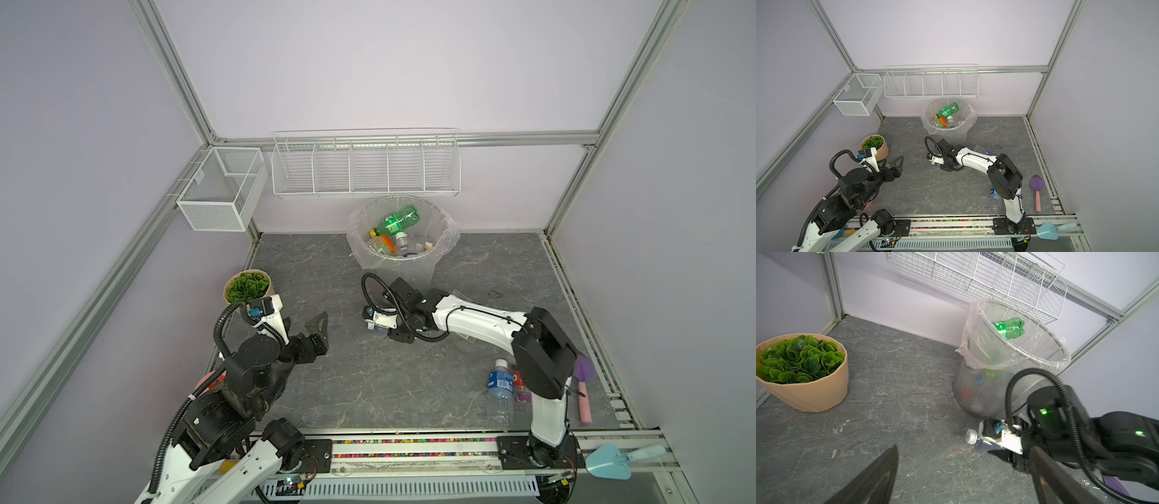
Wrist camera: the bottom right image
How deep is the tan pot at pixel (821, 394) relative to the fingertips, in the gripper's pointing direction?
18.5 centimetres.
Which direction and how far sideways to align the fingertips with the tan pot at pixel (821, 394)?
Left 28.1 centimetres.
